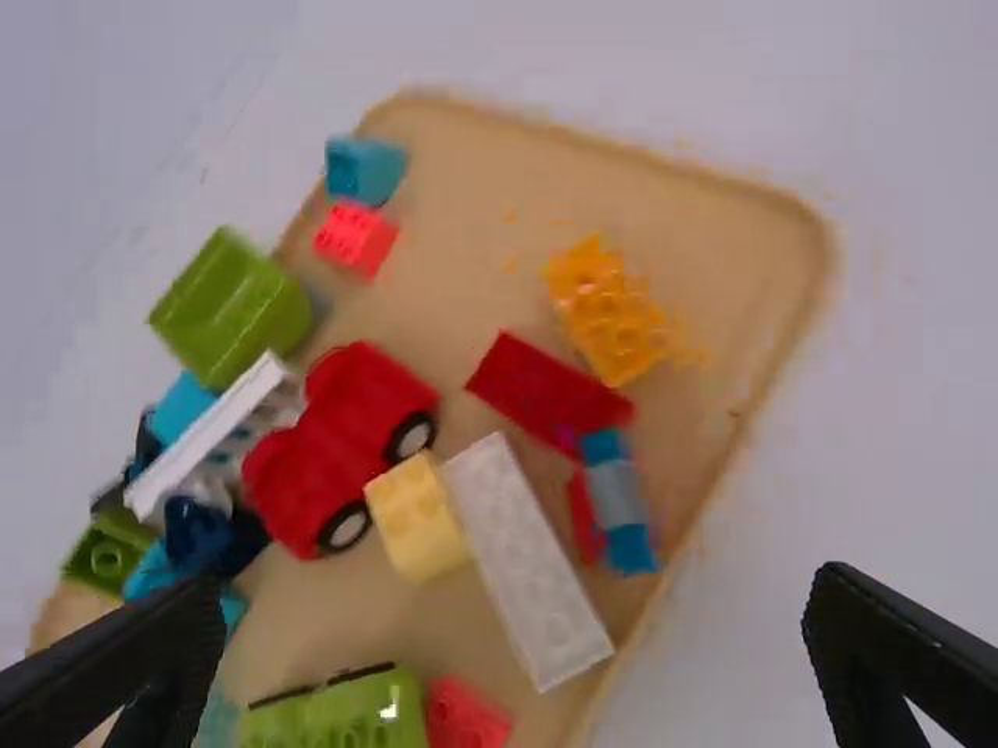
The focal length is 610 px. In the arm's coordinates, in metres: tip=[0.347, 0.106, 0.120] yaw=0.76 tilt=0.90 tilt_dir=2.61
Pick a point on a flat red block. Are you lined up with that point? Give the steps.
Flat red block: pixel (546, 390)
Spot straight below the gripper: (649, 618)
Gap right in the picture ≈ -0.030 m
Gap up in the picture ≈ 0.088 m
Picture right, in the arm's axes = (cos(yaw), sin(yaw)) = (cos(0.76), sin(0.76)) = (0.725, 0.689)
Picture up, in the arm's axes = (-sin(yaw), cos(yaw)) = (-0.689, 0.725)
Move = gap right × picture right + gap up × picture up = -0.030 × (0.725, 0.689) + 0.088 × (-0.689, 0.725) = (-0.082, 0.043) m
Target = tip + move = (0.347, 0.106) + (-0.082, 0.043) = (0.265, 0.149) m
Length of the move = √((-0.082)² + 0.043²) = 0.093 m
Lined up (within 0.02 m)? 0.093 ≥ 0.02, so no
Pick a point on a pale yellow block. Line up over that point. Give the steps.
Pale yellow block: pixel (415, 516)
Spot straight below the gripper: (649, 618)
Gap right in the picture ≈ -0.088 m
Gap up in the picture ≈ 0.041 m
Picture right, in the arm's axes = (cos(yaw), sin(yaw)) = (cos(0.76), sin(0.76)) = (0.725, 0.689)
Picture up, in the arm's axes = (-sin(yaw), cos(yaw)) = (-0.689, 0.725)
Move = gap right × picture right + gap up × picture up = -0.088 × (0.725, 0.689) + 0.041 × (-0.689, 0.725) = (-0.092, -0.031) m
Target = tip + move = (0.347, 0.106) + (-0.092, -0.031) = (0.255, 0.075) m
Length of the move = √((-0.092)² + (-0.031)²) = 0.097 m
Lined up before moving (within 0.02 m)? 0.097 ≥ 0.02, so no
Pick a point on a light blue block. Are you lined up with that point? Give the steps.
Light blue block: pixel (365, 170)
Spot straight below the gripper: (649, 618)
Gap right in the picture ≈ -0.125 m
Gap up in the picture ≈ 0.226 m
Picture right, in the arm's axes = (cos(yaw), sin(yaw)) = (cos(0.76), sin(0.76)) = (0.725, 0.689)
Picture up, in the arm's axes = (-sin(yaw), cos(yaw)) = (-0.689, 0.725)
Move = gap right × picture right + gap up × picture up = -0.125 × (0.725, 0.689) + 0.226 × (-0.689, 0.725) = (-0.246, 0.078) m
Target = tip + move = (0.347, 0.106) + (-0.246, 0.078) = (0.101, 0.184) m
Length of the move = √((-0.246)² + 0.078²) = 0.258 m
Lined up (within 0.02 m)? 0.258 ≥ 0.02, so no
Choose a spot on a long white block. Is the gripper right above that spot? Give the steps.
Long white block: pixel (527, 561)
Spot straight below the gripper: (649, 618)
Gap right in the picture ≈ -0.042 m
Gap up in the picture ≈ 0.022 m
Picture right, in the arm's axes = (cos(yaw), sin(yaw)) = (cos(0.76), sin(0.76)) = (0.725, 0.689)
Picture up, in the arm's axes = (-sin(yaw), cos(yaw)) = (-0.689, 0.725)
Move = gap right × picture right + gap up × picture up = -0.042 × (0.725, 0.689) + 0.022 × (-0.689, 0.725) = (-0.046, -0.013) m
Target = tip + move = (0.347, 0.106) + (-0.046, -0.013) = (0.301, 0.093) m
Length of the move = √((-0.046)² + (-0.013)²) = 0.048 m
Lined up (within 0.02 m)? 0.048 ≥ 0.02, so no
